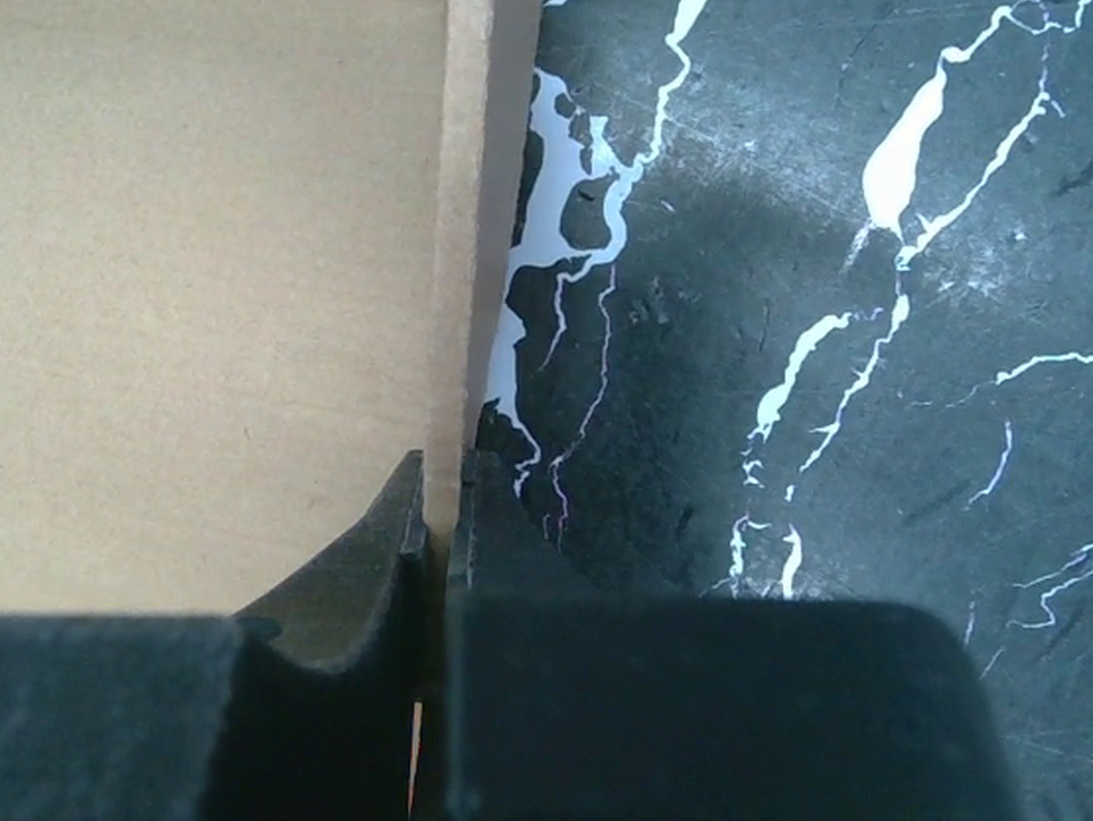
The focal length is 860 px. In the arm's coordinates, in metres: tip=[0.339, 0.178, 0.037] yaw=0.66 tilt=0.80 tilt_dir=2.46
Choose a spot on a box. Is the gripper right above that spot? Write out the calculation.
Box: pixel (89, 139)
Spot straight below the gripper: (474, 451)
Gap right in the picture ≈ -0.078 m
Gap up in the picture ≈ 0.061 m
Picture right, in the arm's axes = (cos(yaw), sin(yaw)) = (cos(0.66), sin(0.66)) = (0.790, 0.613)
Picture up, in the arm's axes = (-sin(yaw), cos(yaw)) = (-0.613, 0.790)
Move = gap right × picture right + gap up × picture up = -0.078 × (0.790, 0.613) + 0.061 × (-0.613, 0.790) = (-0.099, 0.000) m
Target = tip + move = (0.339, 0.178) + (-0.099, 0.000) = (0.240, 0.178) m
Distance to move = √((-0.099)² + 0.000²) = 0.099 m
Lined up (within 0.02 m)? 0.099 ≥ 0.02, so no
